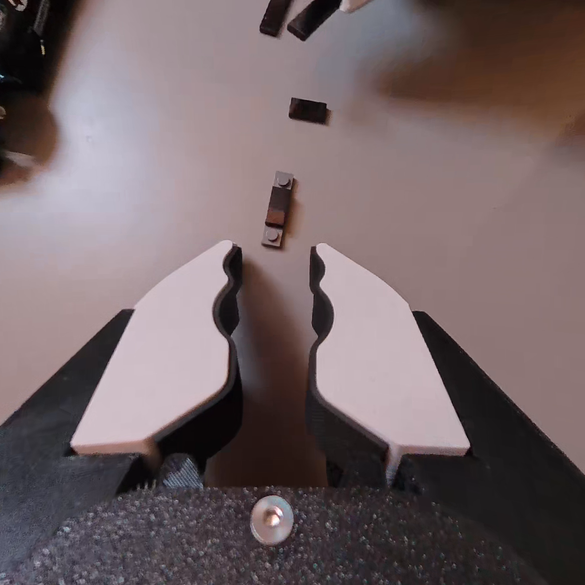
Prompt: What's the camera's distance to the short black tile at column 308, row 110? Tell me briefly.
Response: Somewhere near 15.5 cm.

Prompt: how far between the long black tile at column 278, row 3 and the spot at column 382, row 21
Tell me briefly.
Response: Somewhere around 4.9 cm.

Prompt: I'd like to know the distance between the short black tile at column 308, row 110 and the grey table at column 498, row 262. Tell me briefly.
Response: 10.5 cm or so.

